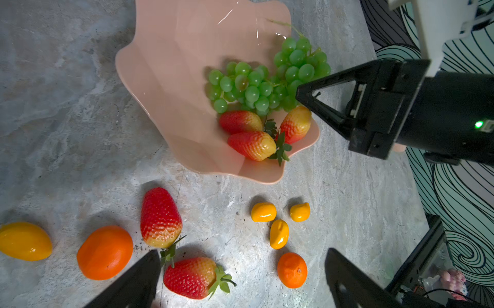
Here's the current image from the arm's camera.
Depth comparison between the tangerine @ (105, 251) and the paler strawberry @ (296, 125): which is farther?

paler strawberry

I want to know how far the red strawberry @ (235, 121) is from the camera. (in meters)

0.230

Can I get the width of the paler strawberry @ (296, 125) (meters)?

0.032

